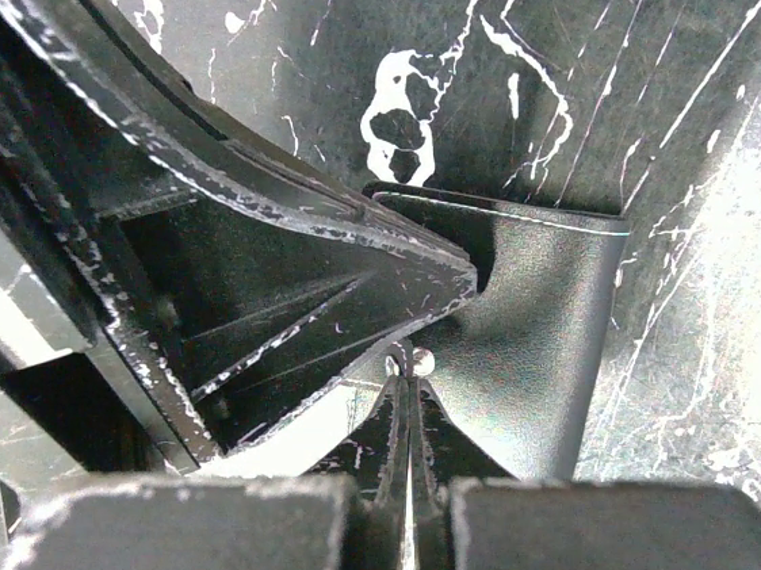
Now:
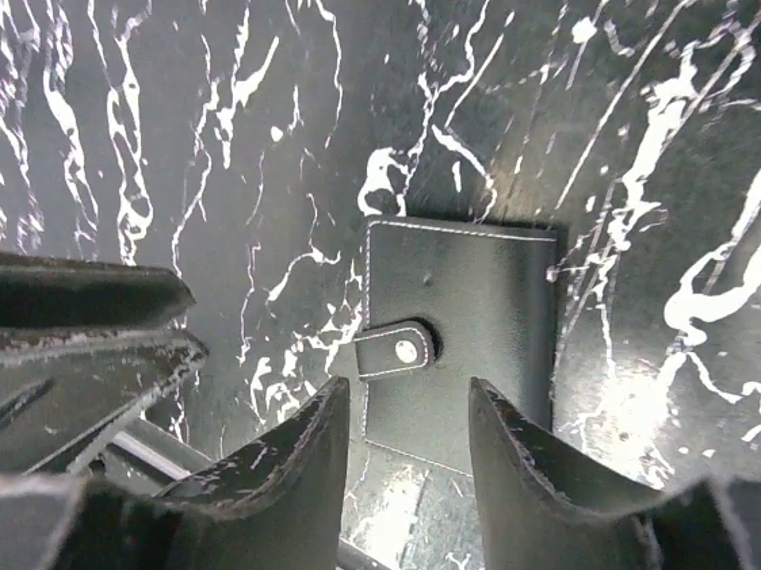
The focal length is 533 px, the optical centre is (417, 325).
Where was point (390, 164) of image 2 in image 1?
[412, 74]
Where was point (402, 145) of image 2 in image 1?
[432, 45]
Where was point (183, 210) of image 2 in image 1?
hidden
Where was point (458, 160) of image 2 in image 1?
[517, 71]
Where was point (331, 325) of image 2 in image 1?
hidden
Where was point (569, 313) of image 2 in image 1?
[661, 291]
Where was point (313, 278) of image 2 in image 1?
hidden
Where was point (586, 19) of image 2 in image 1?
out of view
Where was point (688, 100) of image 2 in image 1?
out of view
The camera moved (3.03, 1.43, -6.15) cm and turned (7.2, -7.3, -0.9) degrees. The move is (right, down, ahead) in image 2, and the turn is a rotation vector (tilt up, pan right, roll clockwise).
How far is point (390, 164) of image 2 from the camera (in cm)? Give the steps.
In image 1: (412, 74)
Lens distortion: small
Corrected for the turn = (412, 74) rotated by (-7.2, 7.3, 0.9) degrees = (482, 151)
Disparity in x = 482 − 390 = 92 px
Pixels from centre = 482 − 417 = 65 px
Depth = (focal length × move right − pixels from centre × move ahead) / disparity = (533 × 3.03 − 65 × (-6.15)) / 92 = (1614.99 − (-399.75)) / 92 = 2014.74 / 92 = 21.9 cm
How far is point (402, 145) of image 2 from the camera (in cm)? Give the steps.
In image 1: (432, 45)
Lens distortion: small
Corrected for the turn = (432, 45) rotated by (-7.2, 7.3, 0.9) degrees = (502, 124)
Disparity in x = 502 − 402 = 100 px
Pixels from centre = 502 − 417 = 85 px
Depth = (focal length × move right − pixels from centre × move ahead) / disparity = (533 × 3.03 − 85 × (-6.15)) / 100 = (1614.99 − (-522.75)) / 100 = 2137.74 / 100 = 21.4 cm
